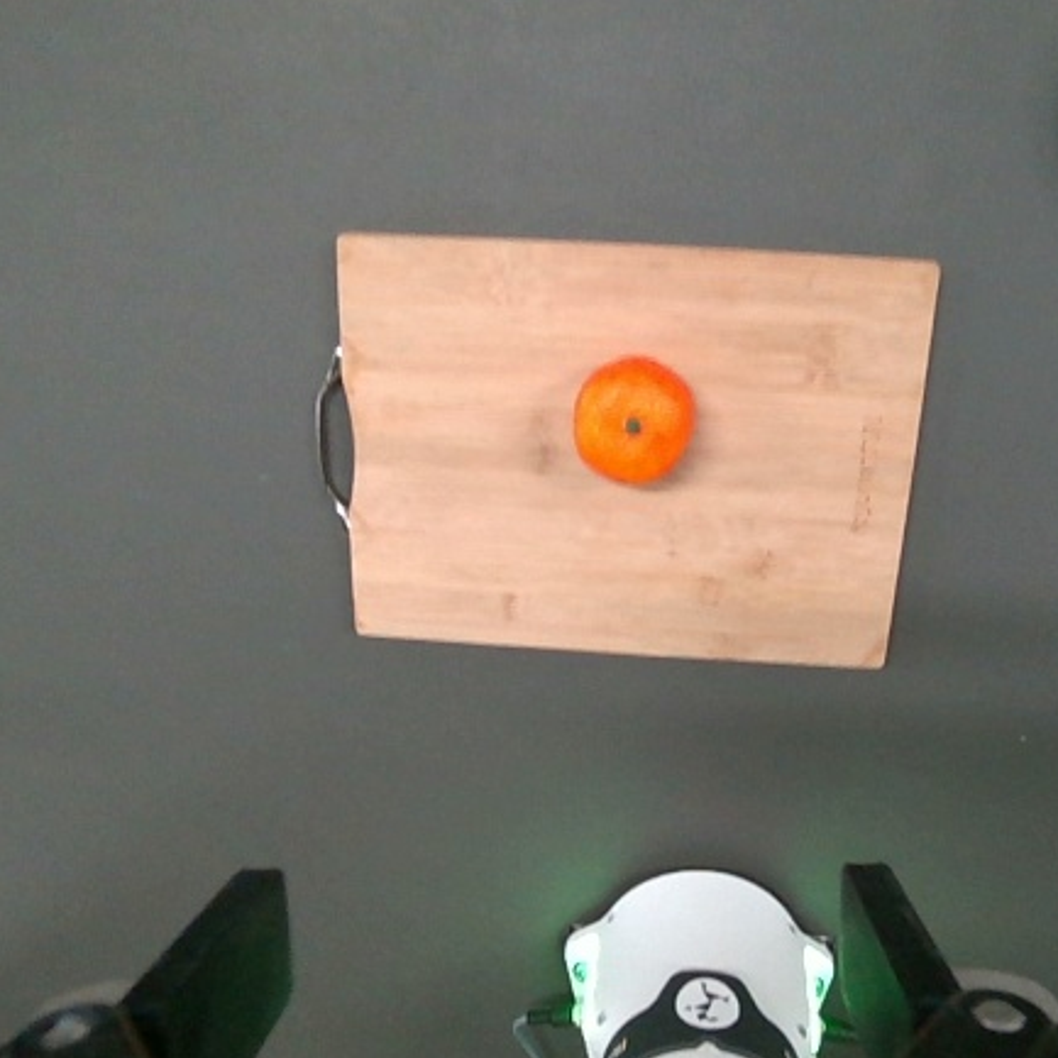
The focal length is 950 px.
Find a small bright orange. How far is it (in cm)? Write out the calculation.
Location: (634, 419)
Opposite edges: (635, 357), (635, 482)
Span in pixels = 482 - 357 = 125 px
Physical span ≈ 6.6 cm
Depth = focal length * physical span / span in pixels = 950 * 6.6 / 125 = 50.2 cm
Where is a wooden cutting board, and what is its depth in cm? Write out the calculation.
Location: (758, 558)
Opposite edges: (356, 431), (912, 465)
Span in pixels = sqrt((912 - 356)^2 + (465 - 431)^2) = 557 px
Physical span ≈ 32.2 cm
Depth = focal length * physical span / span in pixels = 950 * 32.2 / 557 = 54.9 cm
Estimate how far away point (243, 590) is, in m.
0.60
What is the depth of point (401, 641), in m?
0.60
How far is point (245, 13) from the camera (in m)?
0.50
